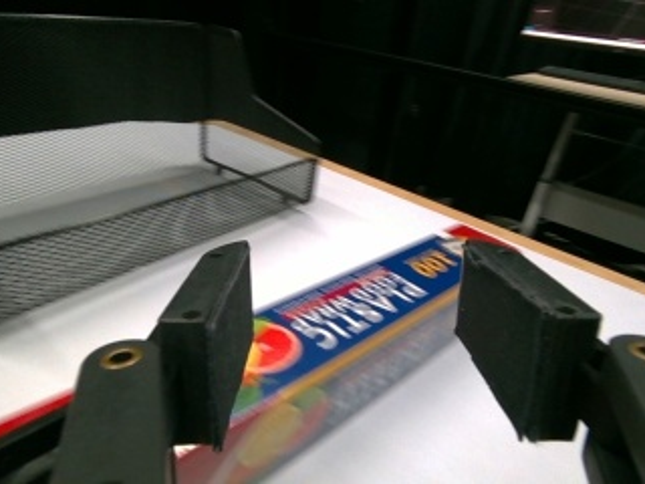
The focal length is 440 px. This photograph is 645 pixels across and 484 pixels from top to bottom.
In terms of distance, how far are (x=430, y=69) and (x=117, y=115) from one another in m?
1.01

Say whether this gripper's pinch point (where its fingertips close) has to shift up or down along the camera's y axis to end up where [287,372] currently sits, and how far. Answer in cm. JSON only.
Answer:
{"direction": "down", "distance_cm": 5.0}

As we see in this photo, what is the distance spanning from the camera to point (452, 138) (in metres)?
1.97

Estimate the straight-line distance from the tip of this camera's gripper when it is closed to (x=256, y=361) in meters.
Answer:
0.10

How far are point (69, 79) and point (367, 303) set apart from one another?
34.5 cm

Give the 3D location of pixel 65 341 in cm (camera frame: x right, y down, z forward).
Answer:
(-15.6, 6.1, 26.3)

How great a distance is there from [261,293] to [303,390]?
15.3 cm

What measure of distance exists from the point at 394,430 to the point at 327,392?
0.205ft

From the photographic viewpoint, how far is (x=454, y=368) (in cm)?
28.8

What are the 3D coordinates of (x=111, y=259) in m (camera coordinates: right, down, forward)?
(-0.145, 0.012, 0.300)

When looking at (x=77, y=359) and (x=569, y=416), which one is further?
(x=77, y=359)

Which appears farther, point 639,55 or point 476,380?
point 639,55

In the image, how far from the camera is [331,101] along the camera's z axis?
1.67 metres

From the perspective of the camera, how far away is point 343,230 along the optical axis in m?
0.43

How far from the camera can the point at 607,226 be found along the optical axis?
156.8 centimetres

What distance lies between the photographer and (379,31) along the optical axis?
1.59 metres

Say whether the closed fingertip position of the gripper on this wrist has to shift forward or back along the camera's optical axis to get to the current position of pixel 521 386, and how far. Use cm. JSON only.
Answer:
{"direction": "back", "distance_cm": 3.6}

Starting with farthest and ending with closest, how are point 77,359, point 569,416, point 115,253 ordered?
point 115,253 → point 77,359 → point 569,416

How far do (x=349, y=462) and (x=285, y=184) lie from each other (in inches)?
10.26

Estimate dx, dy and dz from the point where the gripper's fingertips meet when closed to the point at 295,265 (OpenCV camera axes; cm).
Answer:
(-3.1, 1.3, 25.7)

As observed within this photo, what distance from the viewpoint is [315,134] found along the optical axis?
5.720ft

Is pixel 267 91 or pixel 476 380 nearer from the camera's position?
pixel 476 380

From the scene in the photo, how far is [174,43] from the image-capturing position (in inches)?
17.57

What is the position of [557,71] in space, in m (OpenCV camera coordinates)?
(0.739, -0.536, 1.378)

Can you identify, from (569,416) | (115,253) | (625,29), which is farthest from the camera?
(625,29)

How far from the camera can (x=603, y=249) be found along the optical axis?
1883mm

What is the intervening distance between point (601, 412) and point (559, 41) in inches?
70.92
